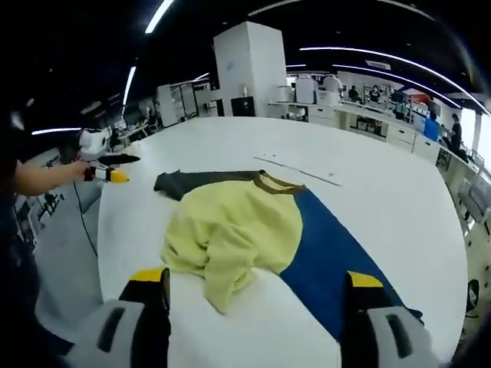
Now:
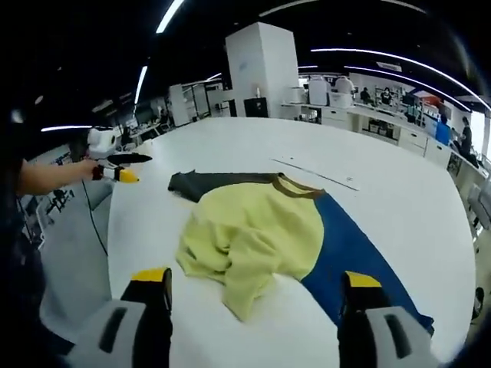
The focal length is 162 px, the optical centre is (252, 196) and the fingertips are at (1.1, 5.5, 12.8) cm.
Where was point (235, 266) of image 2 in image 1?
[213, 260]
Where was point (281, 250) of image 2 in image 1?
[259, 244]
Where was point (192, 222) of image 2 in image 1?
[175, 220]
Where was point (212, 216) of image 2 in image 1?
[194, 213]
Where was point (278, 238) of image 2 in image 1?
[257, 233]
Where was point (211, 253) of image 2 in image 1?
[192, 249]
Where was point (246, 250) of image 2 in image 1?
[224, 244]
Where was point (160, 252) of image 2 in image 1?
[147, 251]
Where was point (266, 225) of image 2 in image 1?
[246, 221]
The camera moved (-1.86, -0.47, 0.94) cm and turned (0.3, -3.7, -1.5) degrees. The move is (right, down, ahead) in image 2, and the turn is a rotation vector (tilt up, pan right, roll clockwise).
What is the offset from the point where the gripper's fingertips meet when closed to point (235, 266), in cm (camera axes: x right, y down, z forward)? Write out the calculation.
Same point in image 1: (213, 260)
Lens distortion: too large to triangulate
Depth by eye ≈ 19.8 cm
Right of the camera ≈ -2.2 cm
Down from the camera ≈ 9.1 cm
Offset = (right, down, depth) − fingertips = (-2.2, 9.1, 19.8) − (1.1, 5.5, 12.8) = (-3.3, 3.6, 7.0) cm
Between the fingers? no
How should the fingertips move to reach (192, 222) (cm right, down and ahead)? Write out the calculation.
Same point in image 1: (175, 220)
Lens distortion: small
With the camera's turn undone = (175, 220) rotated by (-0.3, 3.7, 1.5) degrees = (187, 218)
Shift in x = 187 − 192 = -5 px, too small to triangulate
Depth by eye ≈ 26.6 cm
Right of the camera ≈ -10.4 cm
Down from the camera ≈ 4.5 cm
Offset = (right, down, depth) − fingertips = (-10.4, 4.5, 26.6) − (1.1, 5.5, 12.8) = (-11.5, -1.0, 13.8) cm
Between the fingers? no
